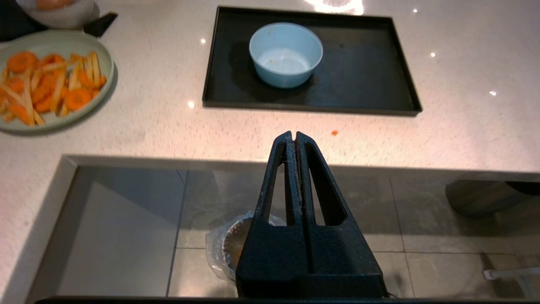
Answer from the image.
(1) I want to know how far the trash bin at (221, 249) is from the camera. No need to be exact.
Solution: 86 centimetres
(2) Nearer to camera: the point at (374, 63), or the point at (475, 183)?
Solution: the point at (374, 63)
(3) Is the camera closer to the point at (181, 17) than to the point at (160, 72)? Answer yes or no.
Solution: no
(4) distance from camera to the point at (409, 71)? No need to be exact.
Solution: 50 centimetres
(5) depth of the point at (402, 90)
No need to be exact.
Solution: 49 centimetres
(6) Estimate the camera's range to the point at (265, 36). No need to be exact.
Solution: 48 centimetres
